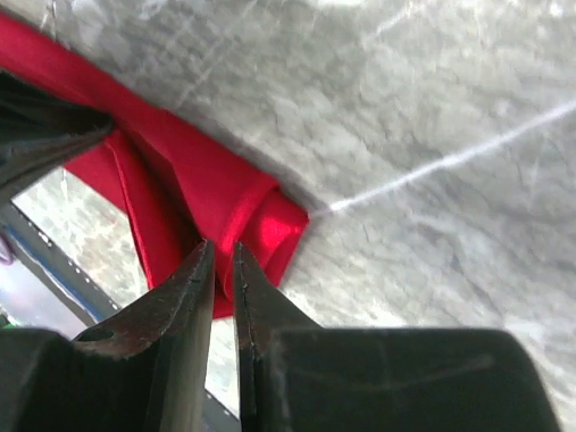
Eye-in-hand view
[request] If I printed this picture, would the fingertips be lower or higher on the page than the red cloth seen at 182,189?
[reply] lower
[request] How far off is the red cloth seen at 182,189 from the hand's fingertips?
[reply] 2.3 in
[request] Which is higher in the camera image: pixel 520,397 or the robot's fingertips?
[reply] the robot's fingertips
